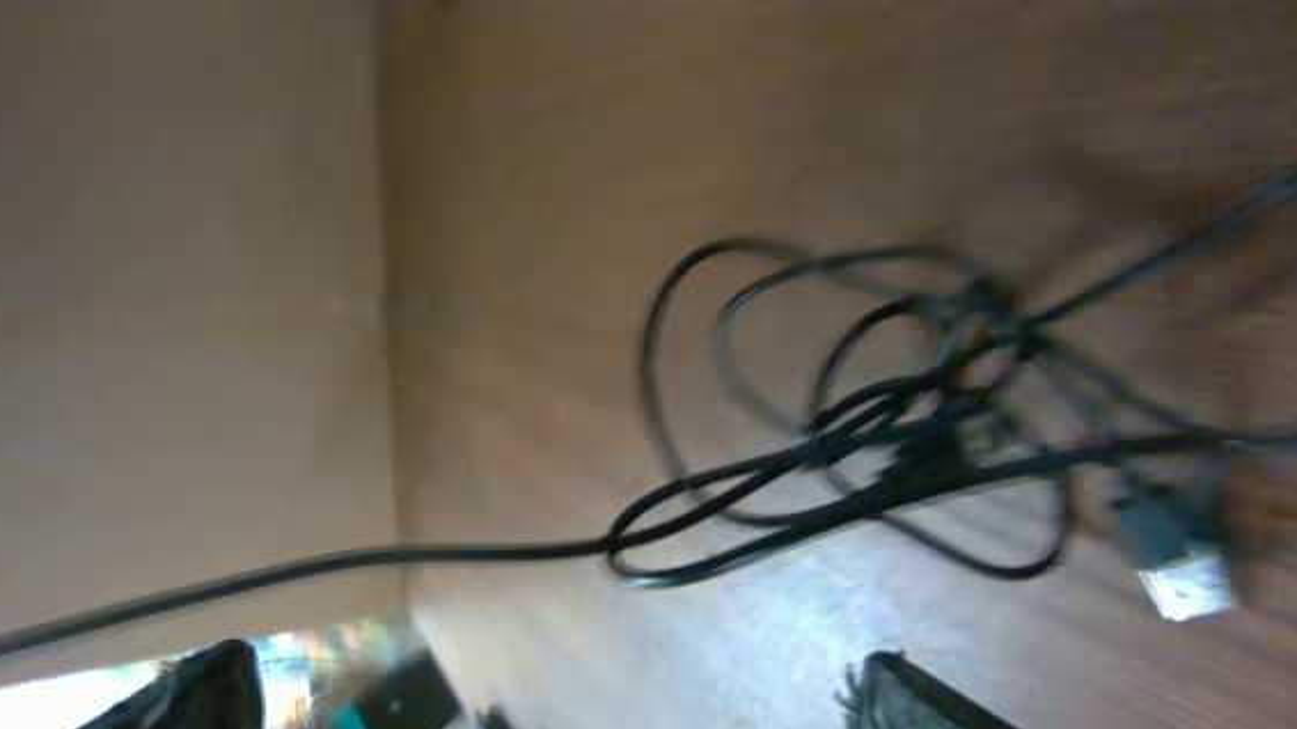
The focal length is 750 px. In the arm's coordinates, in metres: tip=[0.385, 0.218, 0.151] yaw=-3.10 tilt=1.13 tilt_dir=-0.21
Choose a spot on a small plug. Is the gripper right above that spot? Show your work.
Small plug: pixel (1174, 535)
Spot straight below the gripper: (1210, 509)
Error right in the image ~ -0.005 m
Error up in the image ~ -0.008 m
Image right, in the arm's axes = (cos(yaw), sin(yaw)) = (cos(-3.10), sin(-3.10)) = (-0.999, -0.042)
Image up, in the arm's axes = (-sin(yaw), cos(yaw)) = (0.042, -0.999)
Move = error right * image right + error up * image up = -0.005 * (-0.999, -0.042) + (-0.008) * (0.042, -0.999) = (0.005, 0.008) m
Goal = tip + move = (0.385, 0.218) + (0.005, 0.008) = (0.390, 0.226) m
Length of the move = sqrt(0.005**2 + 0.008**2) = 0.009 m
Lined up (within 0.02 m)? 0.009 < 0.02, so yes
